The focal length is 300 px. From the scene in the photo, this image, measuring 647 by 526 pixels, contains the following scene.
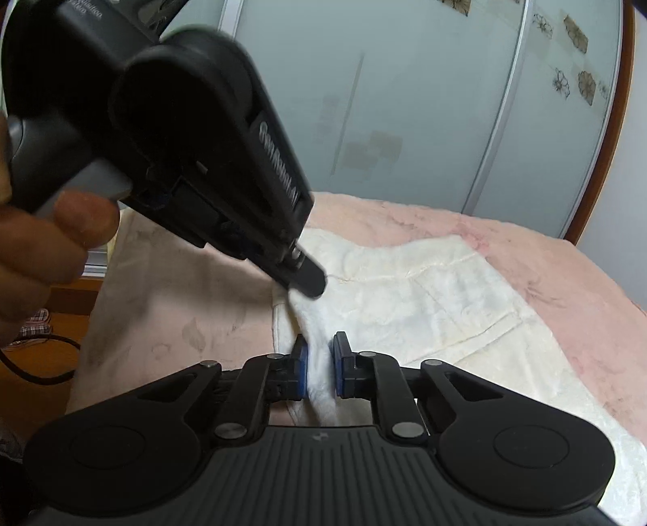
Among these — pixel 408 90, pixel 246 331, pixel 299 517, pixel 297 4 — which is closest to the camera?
pixel 299 517

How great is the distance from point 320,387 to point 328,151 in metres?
0.662

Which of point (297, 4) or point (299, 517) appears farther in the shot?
point (297, 4)

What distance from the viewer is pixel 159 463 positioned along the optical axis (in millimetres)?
41

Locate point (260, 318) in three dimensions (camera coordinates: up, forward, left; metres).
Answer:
(-0.032, 0.175, 0.036)

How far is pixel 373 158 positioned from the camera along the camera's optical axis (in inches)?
28.51

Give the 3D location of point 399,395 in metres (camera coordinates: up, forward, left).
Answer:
(-0.033, 0.070, -0.020)

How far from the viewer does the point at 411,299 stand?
18.3cm

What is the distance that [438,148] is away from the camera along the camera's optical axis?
0.728 meters

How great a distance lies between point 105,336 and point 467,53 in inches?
34.55

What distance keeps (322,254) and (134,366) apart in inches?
5.79

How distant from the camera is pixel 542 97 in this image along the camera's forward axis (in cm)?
64.6

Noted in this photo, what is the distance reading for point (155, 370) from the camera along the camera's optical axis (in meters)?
0.129

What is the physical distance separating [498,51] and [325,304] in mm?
861

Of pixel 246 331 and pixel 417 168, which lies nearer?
pixel 246 331

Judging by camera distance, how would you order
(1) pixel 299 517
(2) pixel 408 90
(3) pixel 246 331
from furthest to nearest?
(2) pixel 408 90 > (3) pixel 246 331 > (1) pixel 299 517

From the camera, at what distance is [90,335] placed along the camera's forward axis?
0.433 ft

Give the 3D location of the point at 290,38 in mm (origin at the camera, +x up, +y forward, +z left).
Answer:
(489, 525, 68)

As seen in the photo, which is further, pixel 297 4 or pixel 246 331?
pixel 297 4

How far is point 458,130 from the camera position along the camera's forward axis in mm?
702

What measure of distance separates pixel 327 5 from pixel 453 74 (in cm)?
35.5

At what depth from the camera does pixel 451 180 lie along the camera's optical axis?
78.9 centimetres

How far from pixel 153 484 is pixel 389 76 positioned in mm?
761
